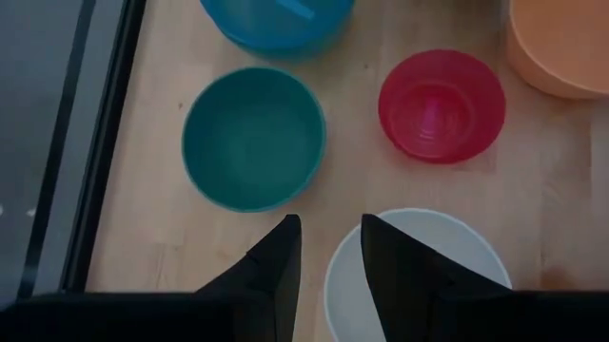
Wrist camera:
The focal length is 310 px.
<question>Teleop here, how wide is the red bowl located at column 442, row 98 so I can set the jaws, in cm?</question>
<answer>roughly 11.9 cm</answer>
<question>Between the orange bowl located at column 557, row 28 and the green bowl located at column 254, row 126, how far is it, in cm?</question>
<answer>roughly 35.4 cm</answer>
